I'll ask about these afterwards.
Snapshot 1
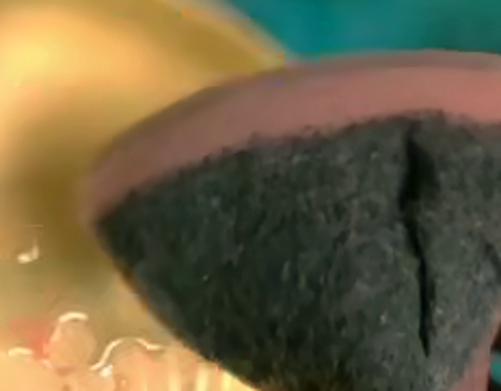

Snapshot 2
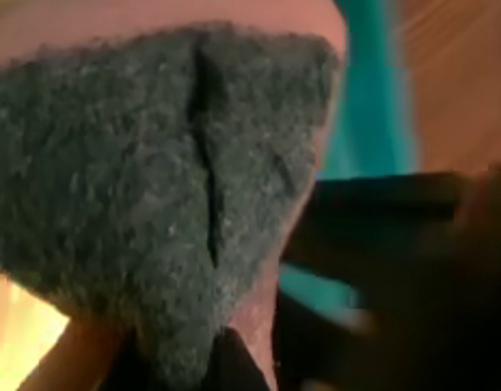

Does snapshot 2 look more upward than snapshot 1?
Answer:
no
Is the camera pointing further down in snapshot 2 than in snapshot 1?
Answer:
yes
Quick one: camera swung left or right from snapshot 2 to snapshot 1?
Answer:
left
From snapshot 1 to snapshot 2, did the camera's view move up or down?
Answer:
down
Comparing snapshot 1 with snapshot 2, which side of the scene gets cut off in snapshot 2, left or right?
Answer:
left
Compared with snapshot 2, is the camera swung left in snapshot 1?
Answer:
yes
